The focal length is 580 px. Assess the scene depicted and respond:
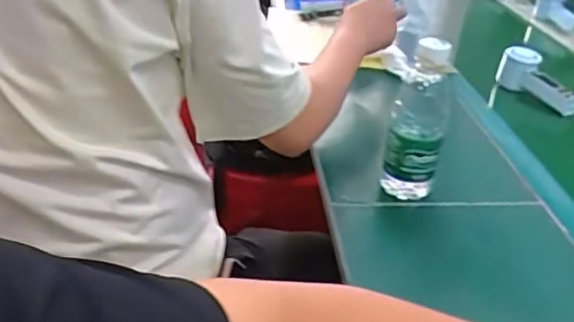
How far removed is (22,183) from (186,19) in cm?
21.4

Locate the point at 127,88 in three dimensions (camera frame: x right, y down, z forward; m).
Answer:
(-0.141, -0.064, 0.509)

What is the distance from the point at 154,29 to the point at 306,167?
717 mm

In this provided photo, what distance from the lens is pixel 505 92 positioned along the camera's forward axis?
1038 millimetres

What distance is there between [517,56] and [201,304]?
34.78 inches

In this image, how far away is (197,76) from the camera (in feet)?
1.853

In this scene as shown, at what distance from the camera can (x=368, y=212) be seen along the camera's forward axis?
65.5 cm

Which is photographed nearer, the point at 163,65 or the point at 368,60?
the point at 163,65

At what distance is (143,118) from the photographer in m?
0.532

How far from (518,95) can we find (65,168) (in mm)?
809

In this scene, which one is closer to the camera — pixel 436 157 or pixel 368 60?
pixel 436 157

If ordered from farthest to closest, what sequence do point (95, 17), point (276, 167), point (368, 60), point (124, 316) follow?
point (276, 167), point (368, 60), point (95, 17), point (124, 316)

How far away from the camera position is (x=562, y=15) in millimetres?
1413

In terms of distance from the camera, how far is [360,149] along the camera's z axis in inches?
30.85

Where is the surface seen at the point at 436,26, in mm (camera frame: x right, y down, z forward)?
(281, -253, 1087)

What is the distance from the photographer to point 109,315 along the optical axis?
25.0 cm

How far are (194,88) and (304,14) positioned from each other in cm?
77.5

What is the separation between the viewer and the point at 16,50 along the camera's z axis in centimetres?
48.6

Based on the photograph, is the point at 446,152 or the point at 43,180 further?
the point at 446,152

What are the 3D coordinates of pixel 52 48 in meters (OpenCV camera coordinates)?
(-0.196, -0.094, 0.484)

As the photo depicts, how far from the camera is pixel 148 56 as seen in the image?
510 millimetres

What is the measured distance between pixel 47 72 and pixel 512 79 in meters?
0.805

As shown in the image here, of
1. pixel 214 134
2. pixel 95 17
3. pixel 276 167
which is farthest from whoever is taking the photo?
pixel 276 167
